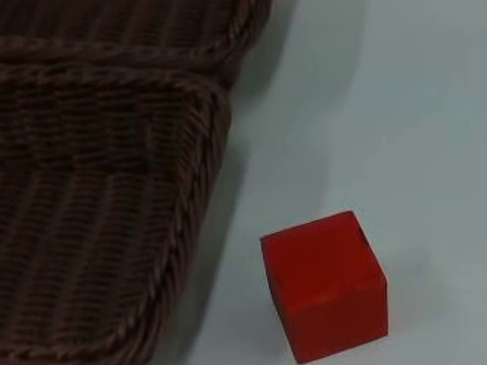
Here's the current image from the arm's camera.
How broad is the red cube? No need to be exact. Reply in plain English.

The estimated width of the red cube is 5 cm.

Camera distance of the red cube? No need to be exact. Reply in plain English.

Relative to the camera, the red cube sits at a depth of 43 cm.

